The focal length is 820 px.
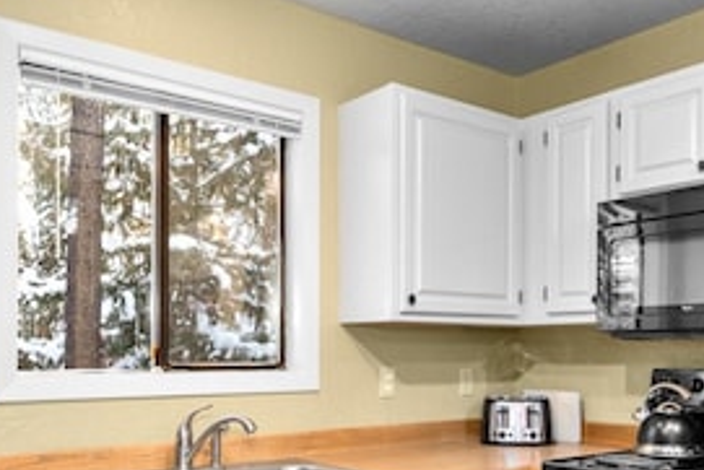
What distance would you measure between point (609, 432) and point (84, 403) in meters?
1.90

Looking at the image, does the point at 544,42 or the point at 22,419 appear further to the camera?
the point at 544,42

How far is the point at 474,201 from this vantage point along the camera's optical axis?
9.89 ft

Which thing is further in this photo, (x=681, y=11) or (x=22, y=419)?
(x=681, y=11)

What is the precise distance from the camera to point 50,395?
7.69 ft

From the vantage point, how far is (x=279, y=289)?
2.92m

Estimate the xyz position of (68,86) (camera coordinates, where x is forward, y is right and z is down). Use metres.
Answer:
(2.51, -0.80, -0.41)

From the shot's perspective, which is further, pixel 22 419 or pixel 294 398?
pixel 294 398

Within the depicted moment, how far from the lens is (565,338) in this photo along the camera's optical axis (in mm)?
3310

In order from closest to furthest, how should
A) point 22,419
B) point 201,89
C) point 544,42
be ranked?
point 22,419
point 201,89
point 544,42

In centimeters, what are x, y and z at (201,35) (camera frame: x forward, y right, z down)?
(279, -47, -62)

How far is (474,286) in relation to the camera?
2.98 metres

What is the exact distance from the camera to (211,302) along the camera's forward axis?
2.78m

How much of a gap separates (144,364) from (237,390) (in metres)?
0.31

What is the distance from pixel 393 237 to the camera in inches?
111

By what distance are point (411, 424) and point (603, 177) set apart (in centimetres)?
116

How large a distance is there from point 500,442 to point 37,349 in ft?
5.46

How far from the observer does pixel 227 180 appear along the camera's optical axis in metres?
2.87

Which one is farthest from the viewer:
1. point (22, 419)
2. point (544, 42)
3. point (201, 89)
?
point (544, 42)

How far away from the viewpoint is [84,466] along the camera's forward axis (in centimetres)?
236

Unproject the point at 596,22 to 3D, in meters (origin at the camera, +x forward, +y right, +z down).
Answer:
(3.10, 0.92, -0.78)

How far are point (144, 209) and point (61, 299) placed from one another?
1.29 ft

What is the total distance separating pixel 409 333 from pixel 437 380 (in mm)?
237
